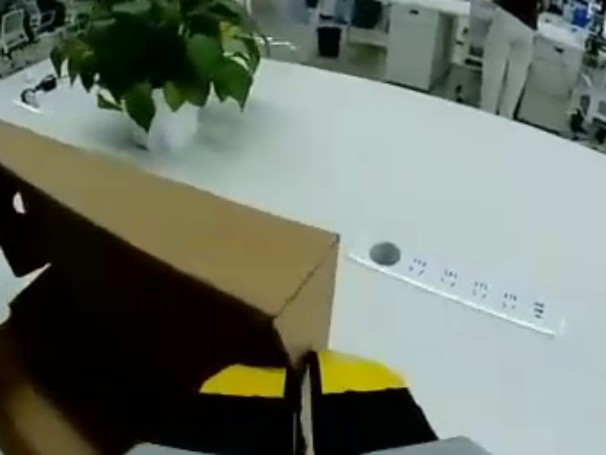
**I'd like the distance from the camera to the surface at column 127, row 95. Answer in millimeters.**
478 millimeters

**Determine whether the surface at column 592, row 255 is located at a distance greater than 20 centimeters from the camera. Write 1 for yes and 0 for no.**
1

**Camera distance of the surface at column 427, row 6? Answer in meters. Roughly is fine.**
2.40 meters

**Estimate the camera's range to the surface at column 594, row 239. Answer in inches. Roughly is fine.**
19 inches

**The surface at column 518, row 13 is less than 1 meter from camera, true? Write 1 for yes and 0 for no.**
0

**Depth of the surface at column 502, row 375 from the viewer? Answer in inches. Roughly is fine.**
13 inches

